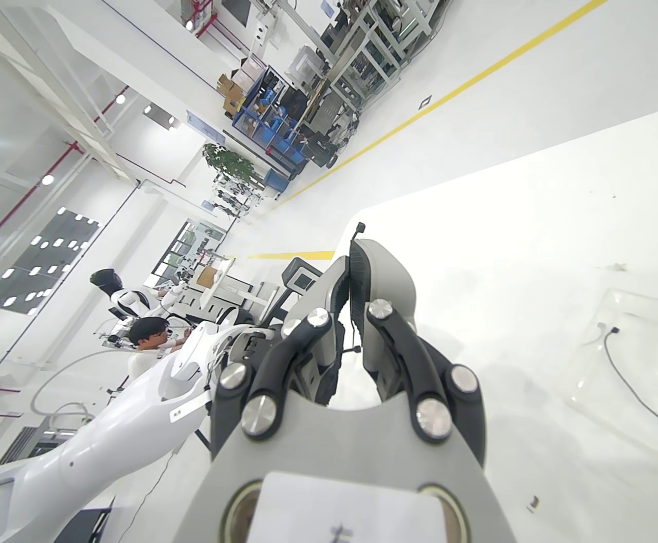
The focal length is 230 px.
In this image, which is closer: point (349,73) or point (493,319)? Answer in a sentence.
Of the two, point (349,73) and point (493,319), the one nearest the camera is point (493,319).
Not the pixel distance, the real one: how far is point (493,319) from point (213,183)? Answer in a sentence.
The actual distance between point (493,319) and point (213,183) is close to 6.52 meters.
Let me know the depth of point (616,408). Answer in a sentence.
Relative to the camera, point (616,408) sits at a depth of 0.17 meters.
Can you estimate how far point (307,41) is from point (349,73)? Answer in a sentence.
The distance separating point (349,73) and point (307,41) is roughly 0.98 meters.
